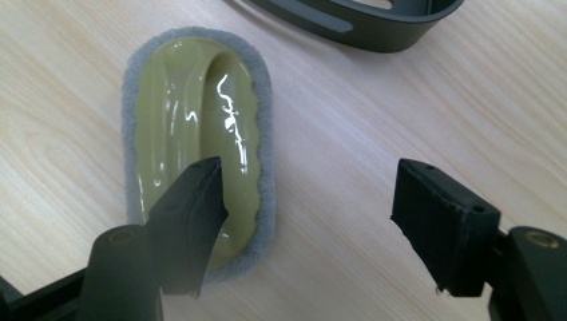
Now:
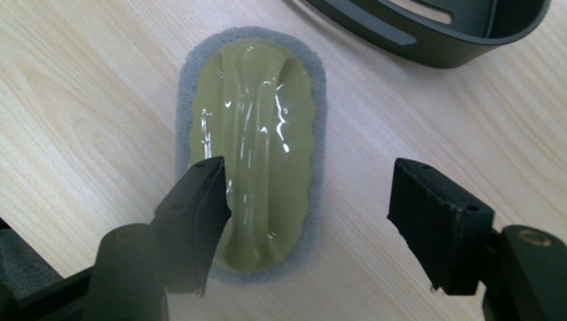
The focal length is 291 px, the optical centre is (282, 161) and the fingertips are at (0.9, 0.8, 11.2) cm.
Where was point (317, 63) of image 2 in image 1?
[256, 56]
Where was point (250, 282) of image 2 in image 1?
[211, 281]
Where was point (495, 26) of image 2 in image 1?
[434, 2]
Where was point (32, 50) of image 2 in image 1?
out of view
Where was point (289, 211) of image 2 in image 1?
[237, 205]
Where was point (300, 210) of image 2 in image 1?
[250, 203]
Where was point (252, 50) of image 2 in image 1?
[180, 46]
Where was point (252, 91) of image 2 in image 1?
[178, 86]
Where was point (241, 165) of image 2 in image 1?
[172, 161]
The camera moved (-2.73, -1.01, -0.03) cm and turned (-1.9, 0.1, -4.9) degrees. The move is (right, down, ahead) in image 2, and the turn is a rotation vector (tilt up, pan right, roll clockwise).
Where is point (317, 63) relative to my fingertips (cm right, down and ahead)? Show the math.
Same point in image 1: (256, 56)
Lens distortion: small
With the camera's turn undone = (256, 56) rotated by (1.9, -0.1, 4.9) degrees = (265, 43)
Disparity in x = 265 − 317 = -52 px
Pixels from centre = 265 − 282 = -17 px
Depth = (focal length × move right − pixels from centre × move ahead) / disparity = (291 × (-2.73) − (-17) × (-0.03)) / (-52) = (-794.43 − 0.51) / (-52) = -794.94 / (-52) = 15.3 cm
Right of the camera = (x − centre x) × depth / focal length = (317 − 282) × 15.3 / 291 = 1.8 cm
Down from the camera = (y − centre y) × depth / focal length = (63 − 161) × 15.3 / 291 = -5.2 cm
Offset = (right, down, depth) − fingertips = (1.8, -5.2, 15.3) − (0.9, 0.8, 11.2) = (0.9, -6.0, 4.1) cm
Between the fingers? no
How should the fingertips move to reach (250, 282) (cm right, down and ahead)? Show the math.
Same point in image 1: (211, 281)
Lens distortion: small
With the camera's turn undone = (211, 281) rotated by (1.9, -0.1, 4.9) degrees = (202, 264)
Disparity in x = 202 − 250 = -48 px
Pixels from centre = 202 − 282 = -80 px
Depth = (focal length × move right − pixels from centre × move ahead) / disparity = (291 × (-2.73) − (-80) × (-0.03)) / (-48) = (-794.43 − 2.4) / (-48) = -796.83 / (-48) = 16.6 cm
Right of the camera = (x − centre x) × depth / focal length = (250 − 282) × 16.6 / 291 = -1.8 cm
Down from the camera = (y − centre y) × depth / focal length = (282 − 161) × 16.6 / 291 = 6.9 cm
Offset = (right, down, depth) − fingertips = (-1.8, 6.9, 16.6) − (0.9, 0.8, 11.2) = (-2.7, 6.1, 5.4) cm
Between the fingers? no
